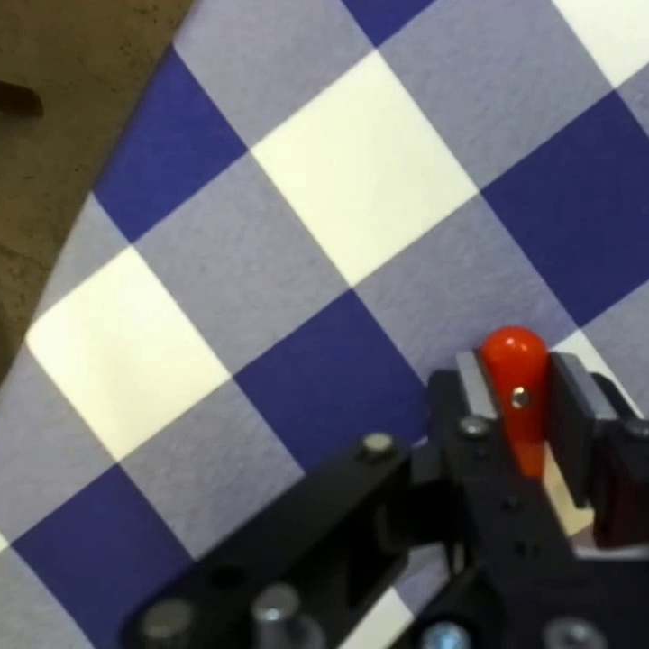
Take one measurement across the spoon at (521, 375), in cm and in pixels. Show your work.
Actual size ≈ 3.1 cm
Opposite edges: (505, 326), (544, 445)
Apparent size = √((544 - 505)² + (445 - 326)²) = 125 px
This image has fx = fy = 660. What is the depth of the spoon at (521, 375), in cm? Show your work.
Depth = focal length · actual size / apparent size = 660 · 3.1 / 125 = 16.4 cm
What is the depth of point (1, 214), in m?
0.922
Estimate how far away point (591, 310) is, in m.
0.166
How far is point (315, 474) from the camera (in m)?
0.113
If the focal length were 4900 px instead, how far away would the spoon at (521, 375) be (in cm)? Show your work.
Depth = focal length · actual size / apparent size = 4900 · 3.1 / 125 = 121.5 cm
